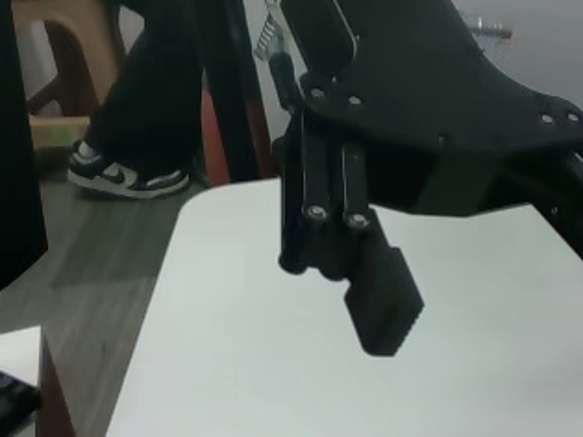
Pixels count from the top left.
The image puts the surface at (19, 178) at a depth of 86 cm.
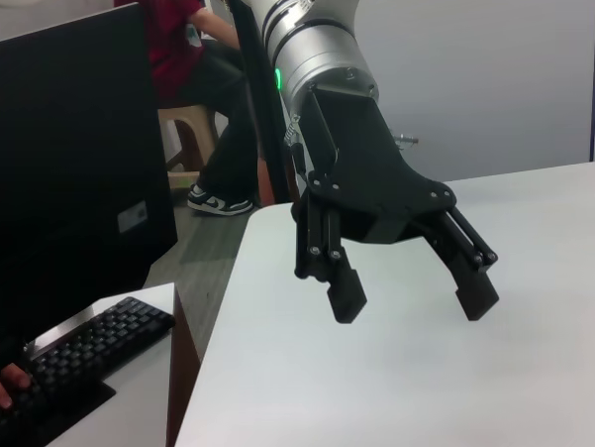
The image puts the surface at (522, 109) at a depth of 73 cm.
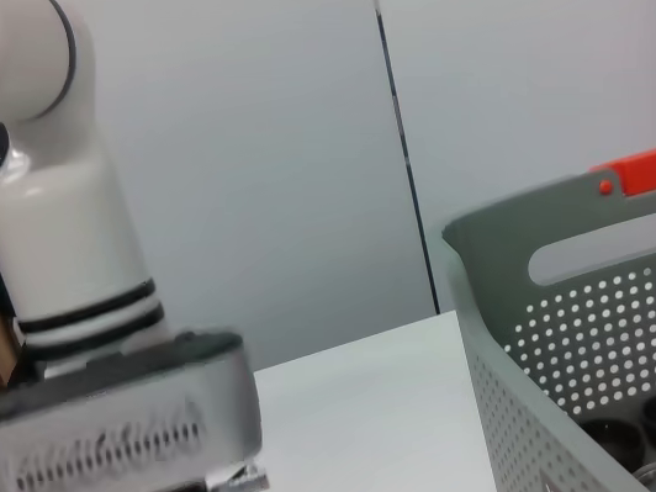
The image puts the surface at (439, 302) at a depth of 86 cm.
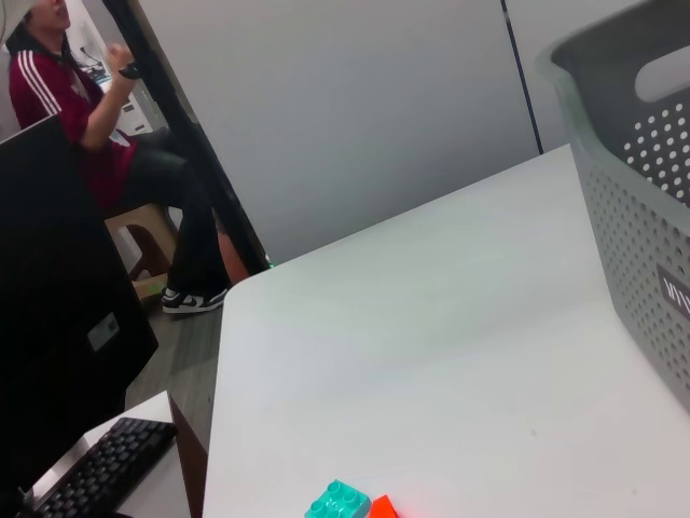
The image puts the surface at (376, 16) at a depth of 74 cm.
